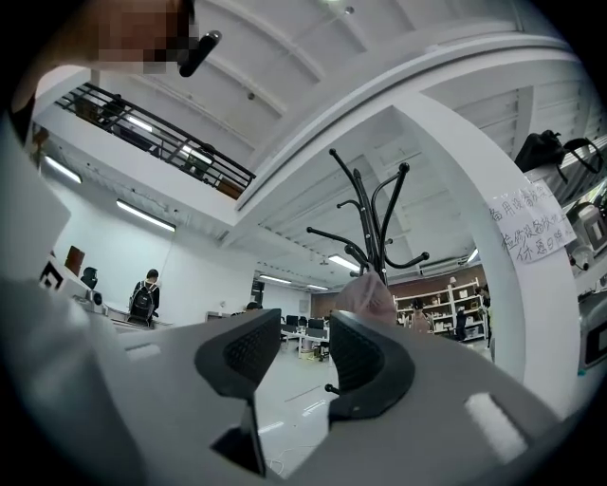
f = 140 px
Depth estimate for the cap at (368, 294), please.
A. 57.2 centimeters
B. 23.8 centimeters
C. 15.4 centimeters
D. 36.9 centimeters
B.
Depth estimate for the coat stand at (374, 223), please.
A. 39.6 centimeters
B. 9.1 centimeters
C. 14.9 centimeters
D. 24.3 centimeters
A.
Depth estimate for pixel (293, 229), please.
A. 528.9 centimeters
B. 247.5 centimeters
B.
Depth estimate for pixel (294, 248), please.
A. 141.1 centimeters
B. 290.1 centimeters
B.
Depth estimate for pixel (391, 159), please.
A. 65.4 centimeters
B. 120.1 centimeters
B.
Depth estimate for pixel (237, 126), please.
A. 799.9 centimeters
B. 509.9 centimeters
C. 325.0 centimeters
C.
